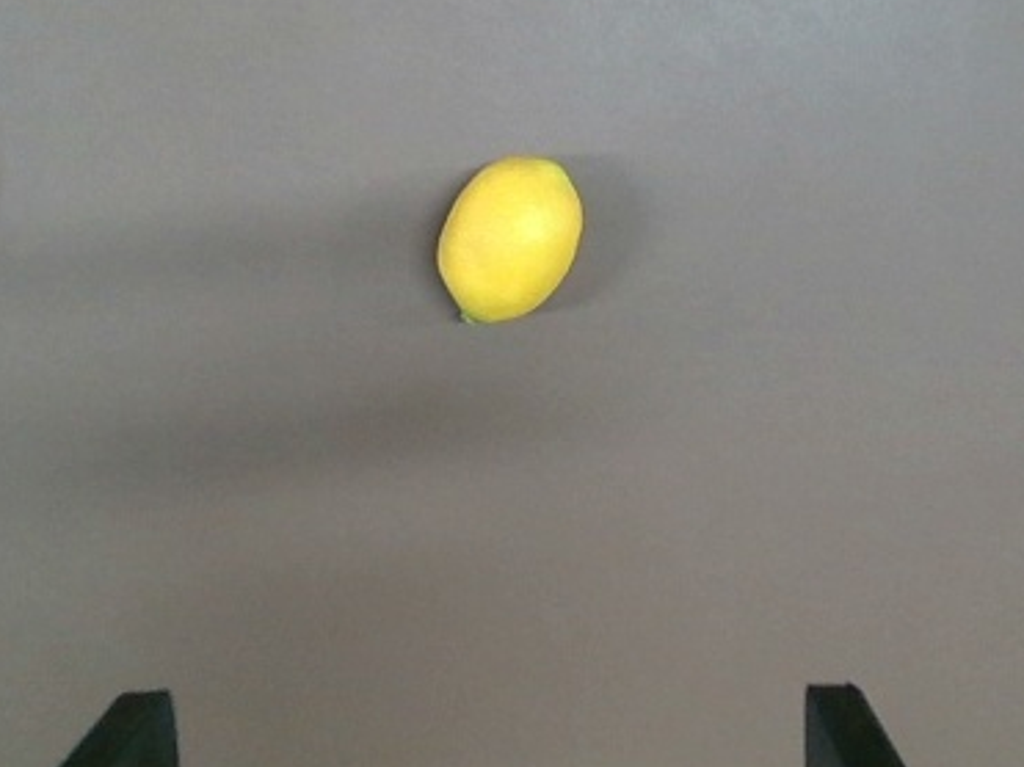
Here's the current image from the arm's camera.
Is the lemon more than 13 cm in width? Yes or no?

No.

The lemon — depth? Answer in a sentence.

The lemon sits 49.5 cm from the camera.

